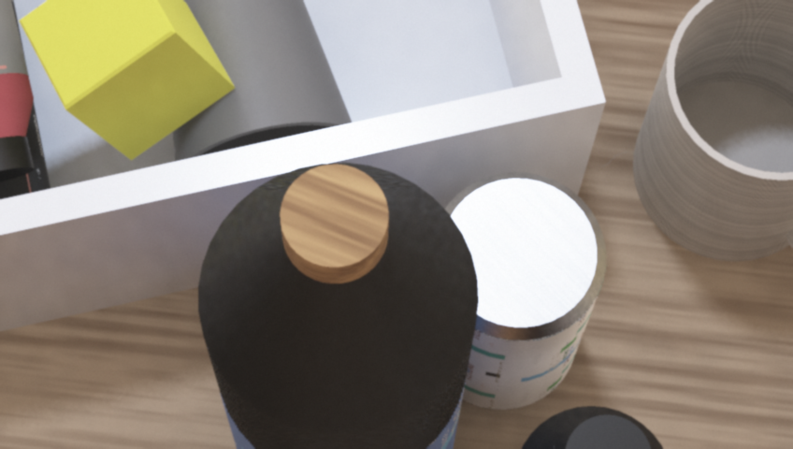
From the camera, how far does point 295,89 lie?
32.60 inches

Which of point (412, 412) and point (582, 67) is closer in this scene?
point (412, 412)

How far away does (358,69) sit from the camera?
90.9 cm

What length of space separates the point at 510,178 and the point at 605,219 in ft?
0.438

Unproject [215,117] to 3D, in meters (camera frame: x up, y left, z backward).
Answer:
(0.043, 0.073, -0.824)

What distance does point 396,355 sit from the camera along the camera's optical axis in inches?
23.90

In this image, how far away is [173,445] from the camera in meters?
0.858

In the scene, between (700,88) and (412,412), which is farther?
(700,88)

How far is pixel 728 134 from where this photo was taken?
2.954 feet

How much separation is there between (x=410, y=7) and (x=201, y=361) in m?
0.187

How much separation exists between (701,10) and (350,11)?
179mm

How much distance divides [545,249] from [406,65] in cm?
17.8

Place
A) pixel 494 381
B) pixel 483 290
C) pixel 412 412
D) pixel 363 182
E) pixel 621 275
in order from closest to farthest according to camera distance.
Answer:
1. pixel 363 182
2. pixel 412 412
3. pixel 483 290
4. pixel 494 381
5. pixel 621 275

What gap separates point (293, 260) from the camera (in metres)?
0.571

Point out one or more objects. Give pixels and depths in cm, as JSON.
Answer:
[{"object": "can", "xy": [526, 283], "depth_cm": 75.5}]

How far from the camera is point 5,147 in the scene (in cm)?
80.6

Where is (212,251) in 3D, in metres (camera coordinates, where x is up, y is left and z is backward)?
(-0.008, 0.057, -0.636)

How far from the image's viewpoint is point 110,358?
0.869 metres
